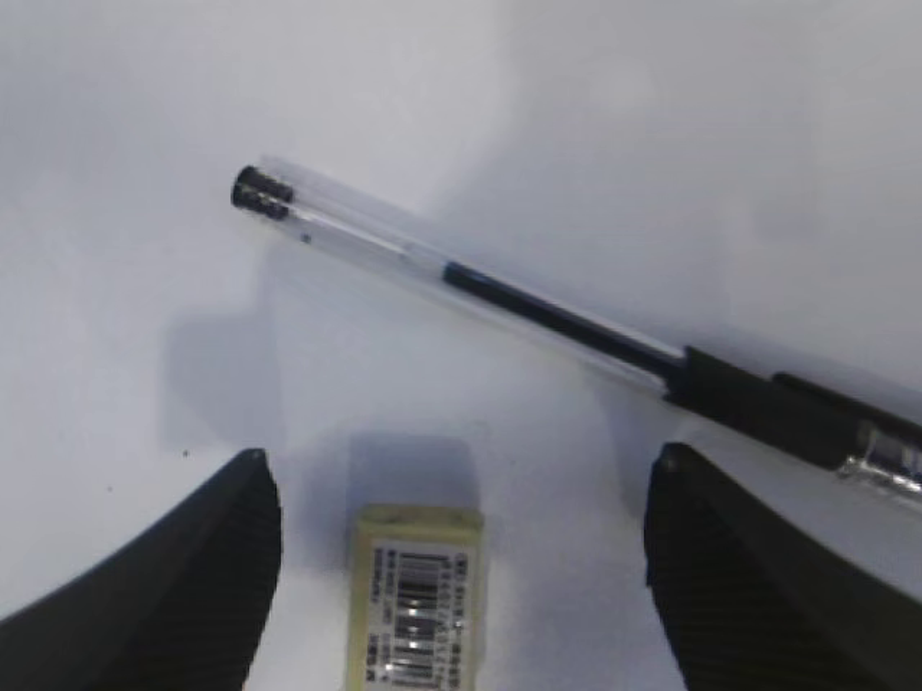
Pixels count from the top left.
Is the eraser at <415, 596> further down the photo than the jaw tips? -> Yes.
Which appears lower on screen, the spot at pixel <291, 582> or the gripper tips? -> In the image, the spot at pixel <291, 582> appears lower than the gripper tips.
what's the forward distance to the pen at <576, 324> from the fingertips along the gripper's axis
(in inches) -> About 0.5 in, forward only.
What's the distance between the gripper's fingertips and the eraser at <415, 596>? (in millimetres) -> 22 mm, roughly.
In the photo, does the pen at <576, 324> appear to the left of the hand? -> No.
